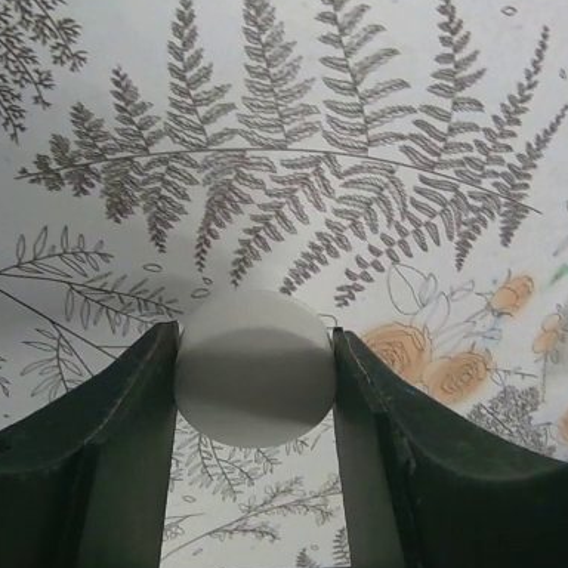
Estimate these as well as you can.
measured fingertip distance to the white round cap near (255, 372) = 21 mm
